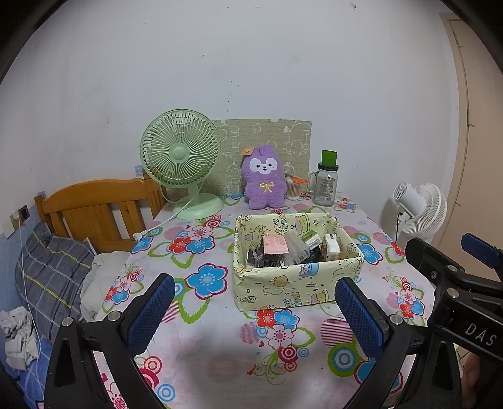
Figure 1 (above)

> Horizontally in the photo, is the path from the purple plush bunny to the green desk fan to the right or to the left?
left
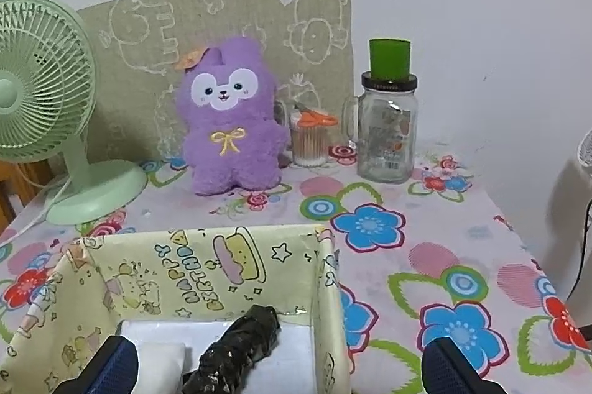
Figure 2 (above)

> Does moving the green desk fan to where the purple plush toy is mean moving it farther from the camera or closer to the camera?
farther
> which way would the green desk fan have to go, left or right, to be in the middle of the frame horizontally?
right
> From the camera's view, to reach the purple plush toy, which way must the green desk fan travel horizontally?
right
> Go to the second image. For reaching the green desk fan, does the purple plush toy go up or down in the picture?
up
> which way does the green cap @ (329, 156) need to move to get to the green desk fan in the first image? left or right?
left
